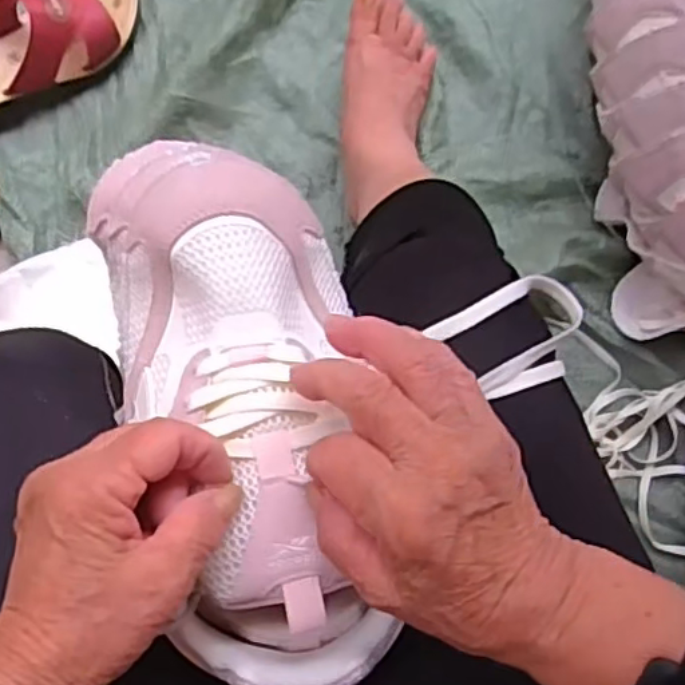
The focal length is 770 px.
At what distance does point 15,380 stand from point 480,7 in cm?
64.4

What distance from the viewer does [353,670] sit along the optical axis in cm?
31.1

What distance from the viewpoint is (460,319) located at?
38.5 centimetres

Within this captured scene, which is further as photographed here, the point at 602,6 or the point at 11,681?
the point at 602,6

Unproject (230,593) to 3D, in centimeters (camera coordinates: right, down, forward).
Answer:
(-4.6, 10.3, 30.1)

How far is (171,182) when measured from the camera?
14.09 inches

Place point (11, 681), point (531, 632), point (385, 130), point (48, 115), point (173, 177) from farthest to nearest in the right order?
point (48, 115) → point (385, 130) → point (173, 177) → point (531, 632) → point (11, 681)

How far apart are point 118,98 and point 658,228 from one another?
51.8 centimetres

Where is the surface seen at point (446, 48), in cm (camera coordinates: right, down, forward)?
(9.9, -27.2, 80.3)

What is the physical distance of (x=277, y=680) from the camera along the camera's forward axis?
311 millimetres

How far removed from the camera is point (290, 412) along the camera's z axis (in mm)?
325

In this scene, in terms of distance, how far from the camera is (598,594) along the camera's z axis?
0.261 meters

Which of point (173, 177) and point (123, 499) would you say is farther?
point (173, 177)

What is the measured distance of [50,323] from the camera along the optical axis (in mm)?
651

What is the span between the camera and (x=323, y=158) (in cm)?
78.9

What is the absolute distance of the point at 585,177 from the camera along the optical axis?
792mm

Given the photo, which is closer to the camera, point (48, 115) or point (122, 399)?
point (122, 399)

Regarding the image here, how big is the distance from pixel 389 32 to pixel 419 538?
0.605m

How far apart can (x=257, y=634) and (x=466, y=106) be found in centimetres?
60.8

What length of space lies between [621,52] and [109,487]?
61.4 centimetres

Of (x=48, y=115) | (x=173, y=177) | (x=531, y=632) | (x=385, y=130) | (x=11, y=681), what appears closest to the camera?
(x=11, y=681)

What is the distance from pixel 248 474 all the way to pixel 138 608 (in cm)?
8.0

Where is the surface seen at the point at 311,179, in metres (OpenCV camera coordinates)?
(-0.031, -0.149, 0.784)
